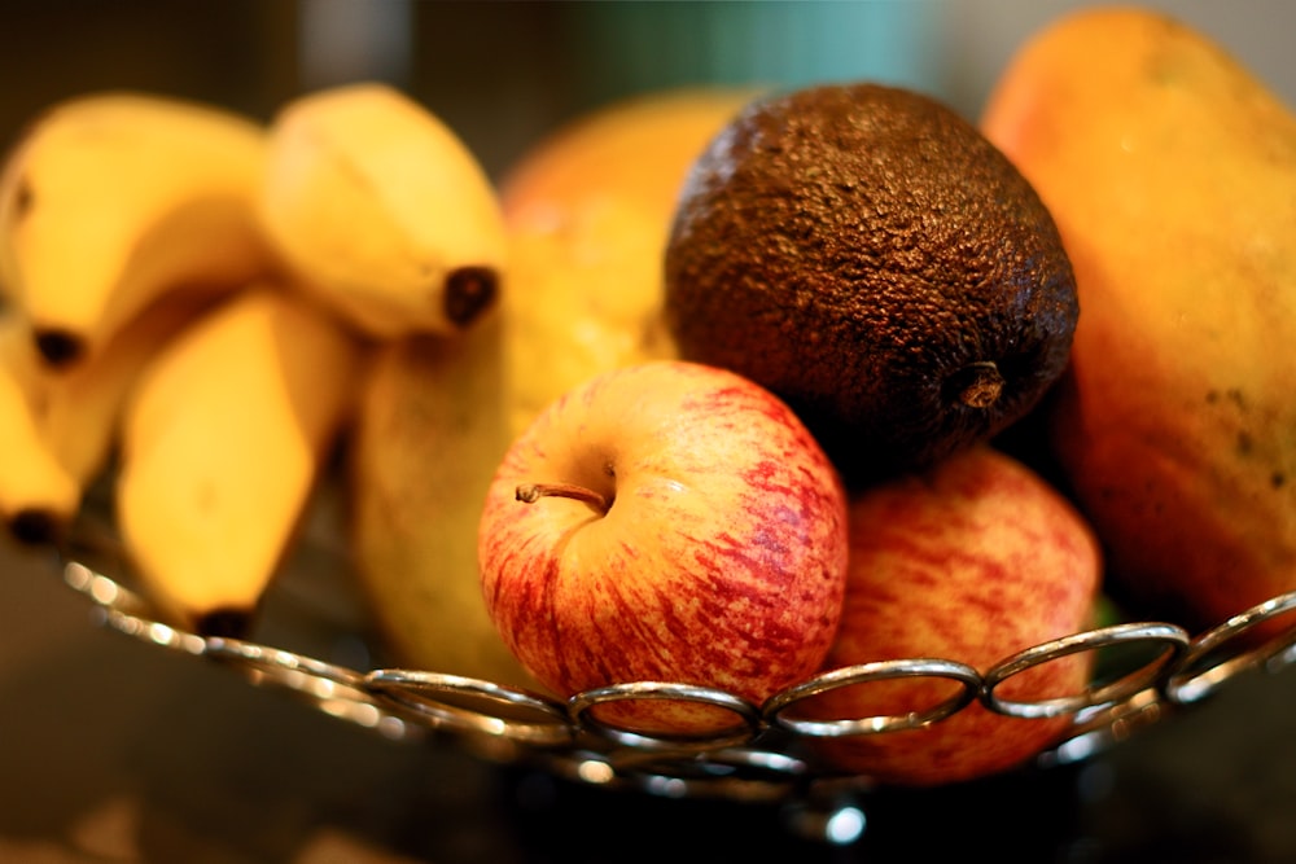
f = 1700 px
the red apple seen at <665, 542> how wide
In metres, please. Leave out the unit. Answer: 0.070
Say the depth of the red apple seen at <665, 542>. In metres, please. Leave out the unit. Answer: 0.312
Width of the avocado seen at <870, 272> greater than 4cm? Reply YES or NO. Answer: YES
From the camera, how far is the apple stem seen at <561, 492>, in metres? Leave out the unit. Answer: 0.323
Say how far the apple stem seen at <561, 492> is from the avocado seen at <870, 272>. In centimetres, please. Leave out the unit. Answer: 7.5
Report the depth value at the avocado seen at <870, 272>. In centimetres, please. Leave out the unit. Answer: 33.6
